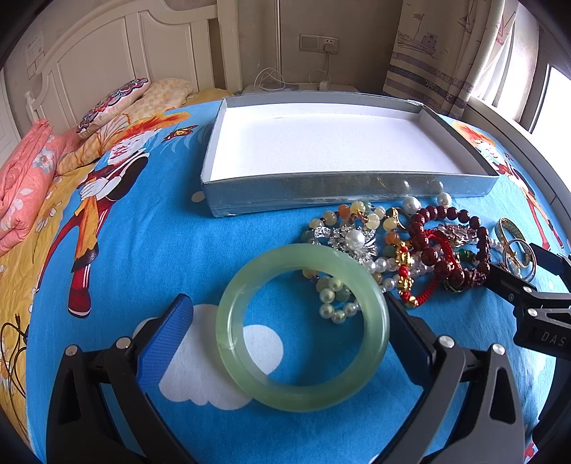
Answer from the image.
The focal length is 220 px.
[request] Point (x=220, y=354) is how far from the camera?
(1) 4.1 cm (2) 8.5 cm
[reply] 2
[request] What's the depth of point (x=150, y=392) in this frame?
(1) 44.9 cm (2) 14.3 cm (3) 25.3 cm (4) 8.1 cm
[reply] 4
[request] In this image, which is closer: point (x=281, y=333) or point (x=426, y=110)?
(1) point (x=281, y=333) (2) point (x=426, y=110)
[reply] 1
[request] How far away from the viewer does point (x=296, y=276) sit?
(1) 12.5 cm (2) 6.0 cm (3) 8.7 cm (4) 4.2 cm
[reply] 1
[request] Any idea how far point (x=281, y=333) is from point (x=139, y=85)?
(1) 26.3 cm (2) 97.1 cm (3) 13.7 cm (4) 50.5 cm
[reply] 2
